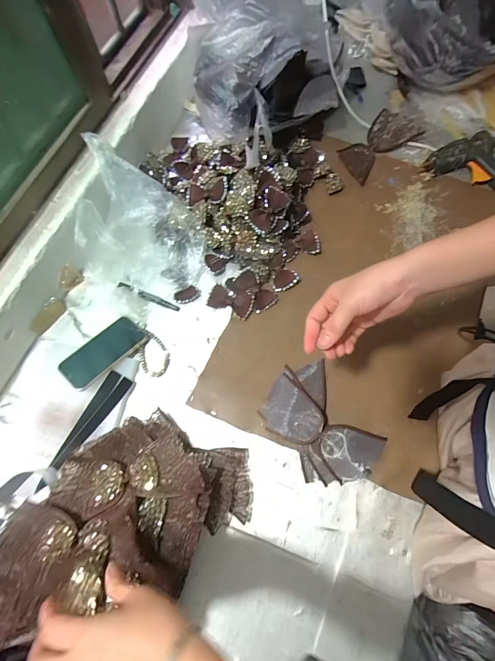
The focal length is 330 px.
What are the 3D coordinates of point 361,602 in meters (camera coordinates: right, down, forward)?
(0.178, 0.423, 0.515)

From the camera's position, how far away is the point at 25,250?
0.607 metres

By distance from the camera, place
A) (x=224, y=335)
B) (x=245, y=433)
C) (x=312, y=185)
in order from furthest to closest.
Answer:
(x=312, y=185)
(x=224, y=335)
(x=245, y=433)

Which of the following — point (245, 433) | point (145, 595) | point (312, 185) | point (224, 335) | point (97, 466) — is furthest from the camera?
point (312, 185)

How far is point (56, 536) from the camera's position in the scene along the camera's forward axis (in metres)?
0.435

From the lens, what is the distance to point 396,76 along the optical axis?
844 mm

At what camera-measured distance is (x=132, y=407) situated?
0.618m

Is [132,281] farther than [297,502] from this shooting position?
Yes

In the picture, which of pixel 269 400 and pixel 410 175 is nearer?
pixel 269 400

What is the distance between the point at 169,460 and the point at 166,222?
0.439 meters

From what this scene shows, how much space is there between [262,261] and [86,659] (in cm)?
58.9

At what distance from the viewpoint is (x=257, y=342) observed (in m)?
0.655

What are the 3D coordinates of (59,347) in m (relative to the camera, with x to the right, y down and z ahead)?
(-0.371, 0.033, 0.653)

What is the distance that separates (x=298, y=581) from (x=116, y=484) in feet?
1.063

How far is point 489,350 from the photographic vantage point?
45.4 centimetres

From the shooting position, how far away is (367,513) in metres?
0.552

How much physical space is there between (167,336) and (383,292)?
0.441 metres

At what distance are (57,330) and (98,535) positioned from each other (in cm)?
39.9

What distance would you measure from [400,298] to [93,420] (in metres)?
0.532

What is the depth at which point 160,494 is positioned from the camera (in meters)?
0.503

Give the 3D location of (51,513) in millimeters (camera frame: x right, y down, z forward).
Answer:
(-268, 250, 451)

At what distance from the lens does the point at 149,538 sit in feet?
1.515

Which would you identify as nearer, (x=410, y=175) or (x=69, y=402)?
(x=69, y=402)
